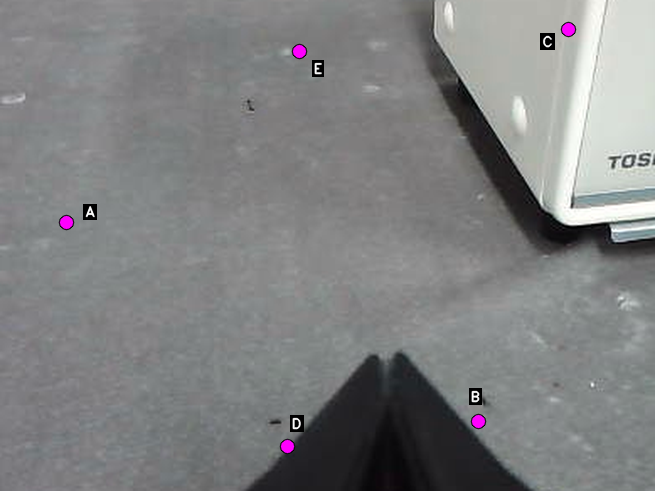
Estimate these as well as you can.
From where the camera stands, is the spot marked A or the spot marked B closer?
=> The spot marked B.
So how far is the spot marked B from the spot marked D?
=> 66 millimetres.
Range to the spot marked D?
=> 264 millimetres.
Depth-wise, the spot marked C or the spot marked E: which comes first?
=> The spot marked C.
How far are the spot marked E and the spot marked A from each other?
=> 228 millimetres.
